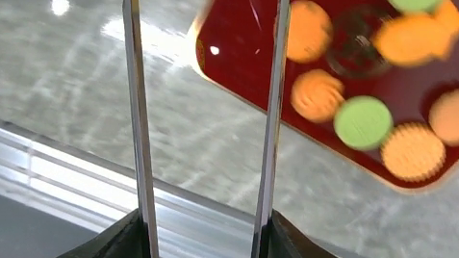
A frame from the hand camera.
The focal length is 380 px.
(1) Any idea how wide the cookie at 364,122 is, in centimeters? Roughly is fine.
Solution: about 5 centimeters
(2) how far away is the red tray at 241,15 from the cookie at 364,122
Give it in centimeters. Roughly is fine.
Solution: about 13 centimeters
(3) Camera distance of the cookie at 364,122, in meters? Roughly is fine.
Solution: about 0.31 meters
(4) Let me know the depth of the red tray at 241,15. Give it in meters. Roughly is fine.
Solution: about 0.30 meters
